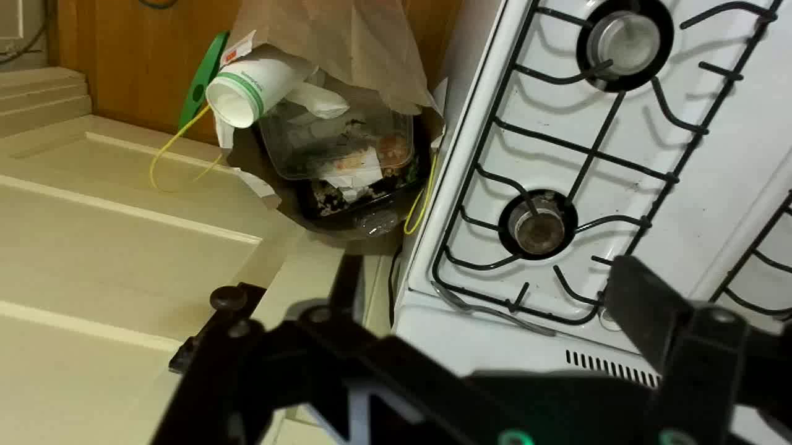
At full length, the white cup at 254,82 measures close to 0.116 meters.
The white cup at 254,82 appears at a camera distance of 0.525 meters.
